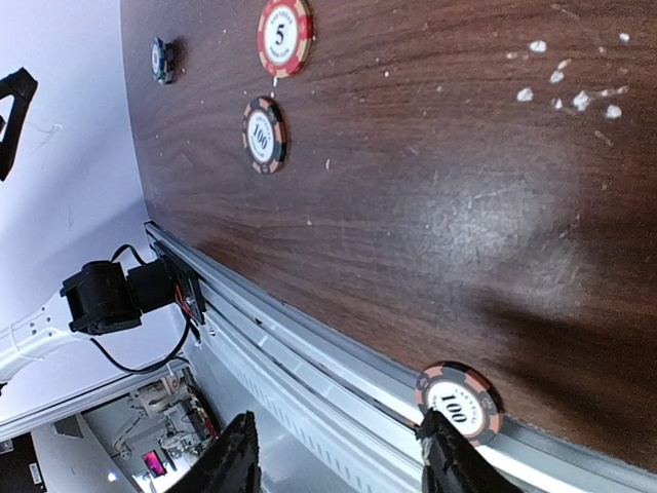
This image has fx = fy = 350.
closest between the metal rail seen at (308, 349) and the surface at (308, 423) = metal rail seen at (308, 349)
